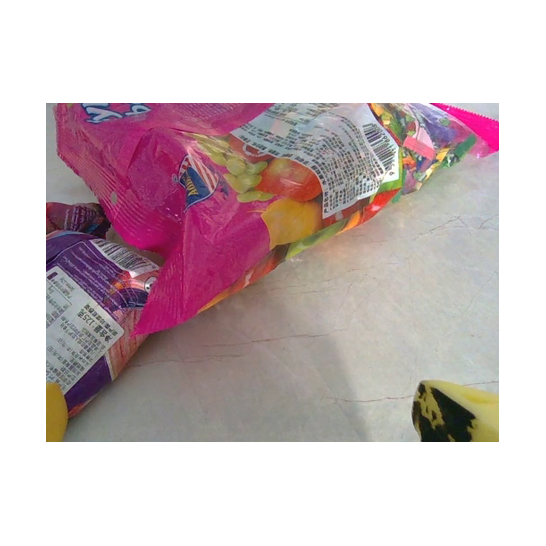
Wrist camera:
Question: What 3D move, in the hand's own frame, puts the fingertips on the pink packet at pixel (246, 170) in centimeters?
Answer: 0.5 cm right, 3.8 cm up, 11.9 cm forward

